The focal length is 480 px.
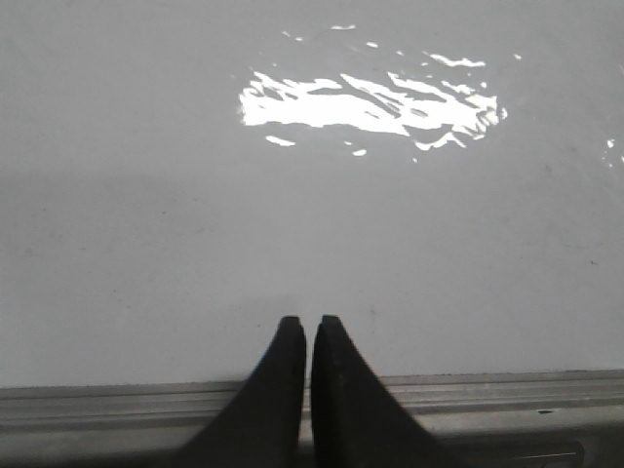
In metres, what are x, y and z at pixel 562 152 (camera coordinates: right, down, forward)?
(0.103, -0.026, 0.201)

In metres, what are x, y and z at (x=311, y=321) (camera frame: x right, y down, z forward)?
(0.000, 0.038, 0.172)

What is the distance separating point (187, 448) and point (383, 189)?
0.131 metres

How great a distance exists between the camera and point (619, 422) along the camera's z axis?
0.180 metres

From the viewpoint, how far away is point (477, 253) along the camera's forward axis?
0.615 ft

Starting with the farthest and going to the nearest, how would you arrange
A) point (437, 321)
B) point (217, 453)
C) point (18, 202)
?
point (437, 321), point (18, 202), point (217, 453)

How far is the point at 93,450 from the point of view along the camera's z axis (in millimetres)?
157

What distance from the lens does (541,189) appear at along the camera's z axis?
0.197 m

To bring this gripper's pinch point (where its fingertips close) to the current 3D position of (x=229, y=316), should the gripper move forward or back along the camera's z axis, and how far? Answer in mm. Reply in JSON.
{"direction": "forward", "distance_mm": 51}

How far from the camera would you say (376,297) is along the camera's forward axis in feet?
0.584

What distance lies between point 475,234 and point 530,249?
0.025 metres

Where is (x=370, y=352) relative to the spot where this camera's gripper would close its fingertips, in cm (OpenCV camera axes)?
(2.2, 1.8, 6.1)

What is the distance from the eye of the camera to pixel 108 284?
16.1cm

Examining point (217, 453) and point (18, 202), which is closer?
point (217, 453)

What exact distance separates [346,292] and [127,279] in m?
0.076

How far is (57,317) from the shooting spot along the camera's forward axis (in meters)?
0.159

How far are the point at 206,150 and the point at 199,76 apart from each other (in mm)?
27

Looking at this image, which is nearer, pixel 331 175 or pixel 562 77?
pixel 331 175

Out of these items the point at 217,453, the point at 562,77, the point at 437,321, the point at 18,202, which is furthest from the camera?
the point at 562,77

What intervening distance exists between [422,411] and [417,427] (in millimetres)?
108

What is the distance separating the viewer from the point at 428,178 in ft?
0.610

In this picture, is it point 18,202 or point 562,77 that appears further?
point 562,77

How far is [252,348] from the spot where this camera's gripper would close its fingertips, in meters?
0.058

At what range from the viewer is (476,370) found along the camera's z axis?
0.183 m

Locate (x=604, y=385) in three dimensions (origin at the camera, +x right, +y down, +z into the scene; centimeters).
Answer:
(11.2, 6.6, 18.7)

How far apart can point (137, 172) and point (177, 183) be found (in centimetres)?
1.4

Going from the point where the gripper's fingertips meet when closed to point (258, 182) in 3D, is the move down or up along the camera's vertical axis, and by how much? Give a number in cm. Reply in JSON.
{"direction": "up", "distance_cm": 4.4}
